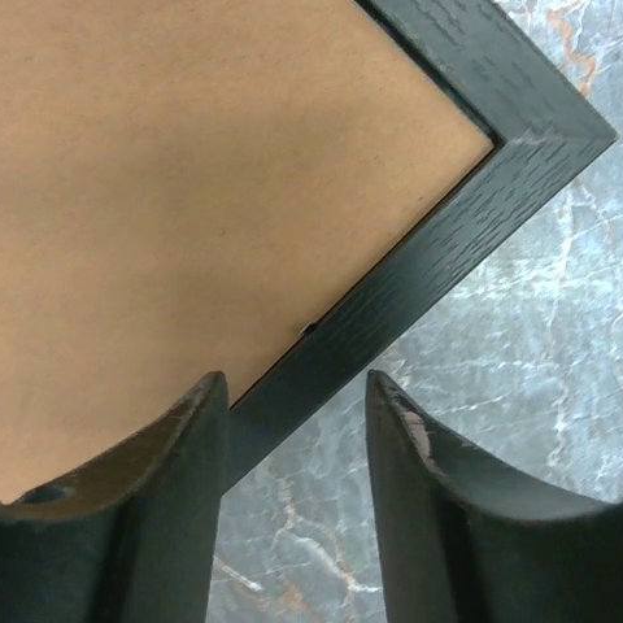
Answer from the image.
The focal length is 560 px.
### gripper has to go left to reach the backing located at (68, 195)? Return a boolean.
True

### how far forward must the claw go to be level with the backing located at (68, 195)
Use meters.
0.047 meters more.

